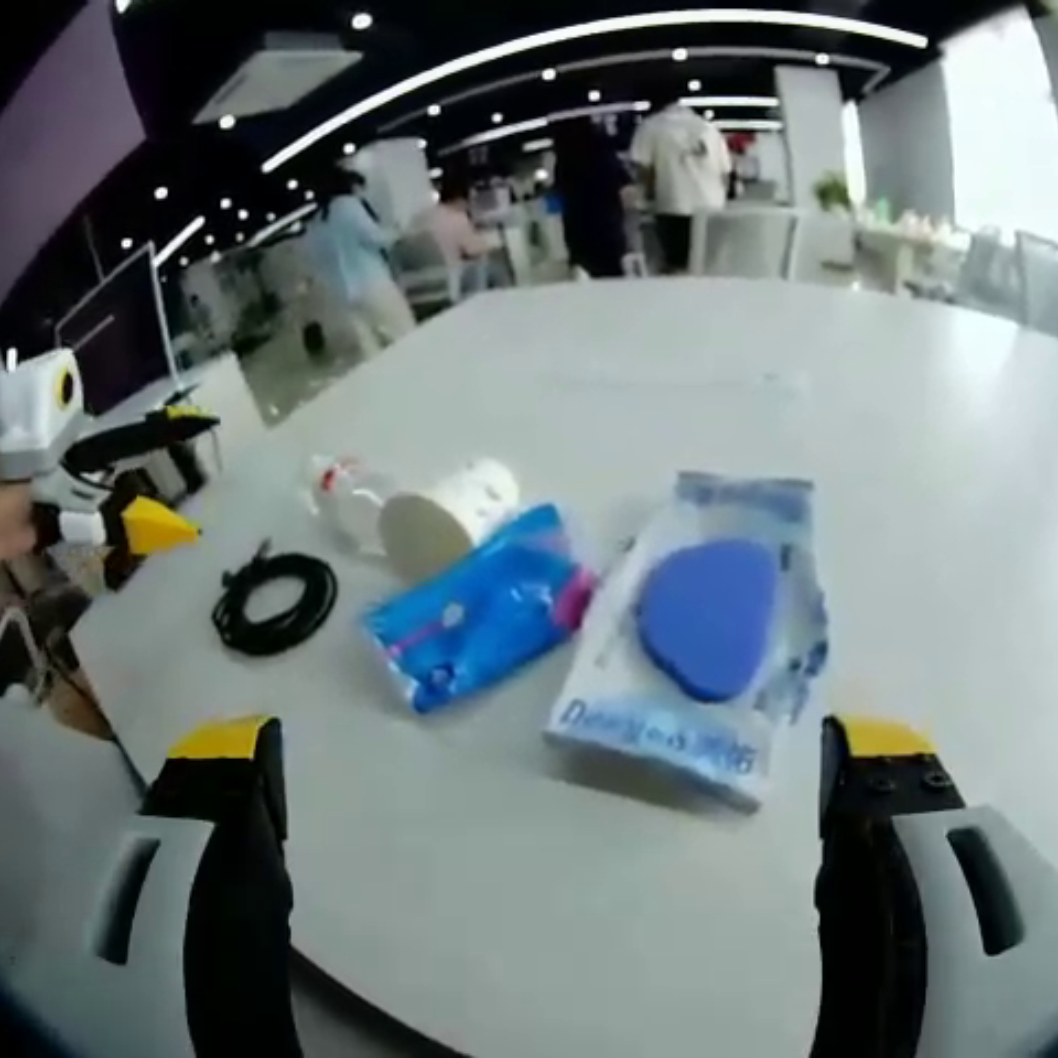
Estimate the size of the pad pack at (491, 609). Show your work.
True size ≈ 12.1 cm
Endpoints: (390, 673), (573, 559)
Size in the image = √((573 - 390)² + (673 - 559)²) = 216 px
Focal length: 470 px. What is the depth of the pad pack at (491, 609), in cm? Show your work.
Distance = focal length · true size / size in the image = 470 · 12.1 / 216 = 26.3 cm
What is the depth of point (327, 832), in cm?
17.9
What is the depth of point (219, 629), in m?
0.291
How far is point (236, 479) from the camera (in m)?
0.532
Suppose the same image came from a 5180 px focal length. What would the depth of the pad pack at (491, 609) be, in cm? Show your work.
Distance = focal length · true size / size in the image = 5180 · 12.1 / 216 = 290.2 cm
